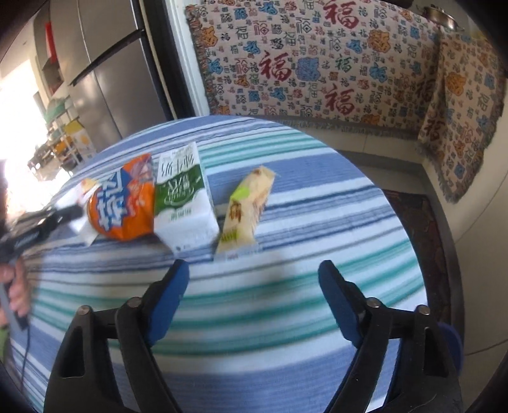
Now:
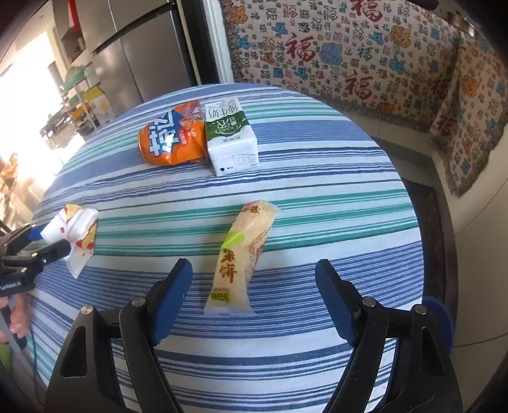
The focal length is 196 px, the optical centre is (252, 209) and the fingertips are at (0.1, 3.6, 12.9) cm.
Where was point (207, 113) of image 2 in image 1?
[160, 169]
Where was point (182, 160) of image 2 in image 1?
[134, 235]
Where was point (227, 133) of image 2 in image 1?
[176, 204]
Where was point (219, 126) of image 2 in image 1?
[169, 192]
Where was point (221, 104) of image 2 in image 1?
[177, 154]
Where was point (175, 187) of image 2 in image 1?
[132, 266]
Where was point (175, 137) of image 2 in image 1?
[123, 206]
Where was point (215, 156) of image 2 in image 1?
[164, 236]
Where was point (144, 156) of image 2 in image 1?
[96, 228]
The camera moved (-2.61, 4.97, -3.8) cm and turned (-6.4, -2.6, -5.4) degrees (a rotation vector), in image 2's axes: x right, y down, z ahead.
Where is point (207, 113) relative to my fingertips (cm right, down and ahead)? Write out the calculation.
Match in image 1: (160, 169)
Lens distortion: too large to triangulate
Depth by eye ≈ 22.1 cm
Right of the camera ≈ -5.6 cm
Down from the camera ≈ -12.1 cm
Offset = (right, down, depth) - fingertips = (-5.6, -12.1, 22.1) - (0.1, 3.6, 12.9) = (-5.7, -15.7, 9.2) cm
Between the fingers? no
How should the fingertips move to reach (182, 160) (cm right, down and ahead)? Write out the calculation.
Match in image 1: (134, 235)
Lens distortion: too large to triangulate
Depth by eye ≈ 20.0 cm
Right of the camera ≈ -7.6 cm
Down from the camera ≈ -5.3 cm
Offset = (right, down, depth) - fingertips = (-7.6, -5.3, 20.0) - (0.1, 3.6, 12.9) = (-7.7, -8.9, 7.1) cm
Between the fingers? no
